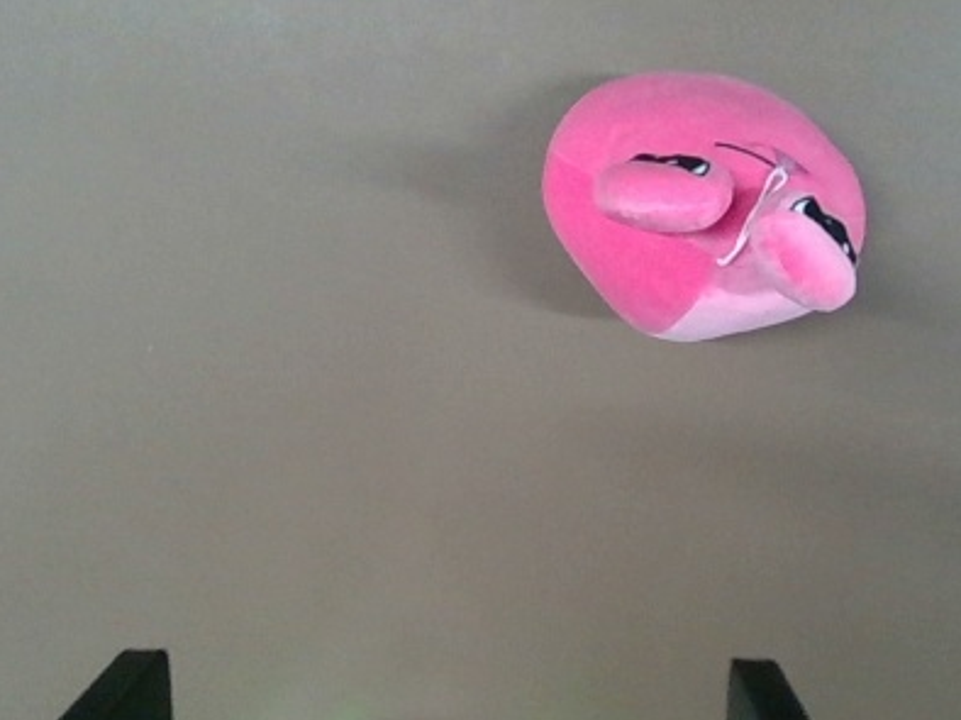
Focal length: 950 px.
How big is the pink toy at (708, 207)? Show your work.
Actual size ≈ 17.9 cm
Endpoints: (545, 207), (864, 207)
Apparent size = 864 - 545 = 319 px
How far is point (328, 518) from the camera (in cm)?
69.4
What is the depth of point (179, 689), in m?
0.74
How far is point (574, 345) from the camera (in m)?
0.65
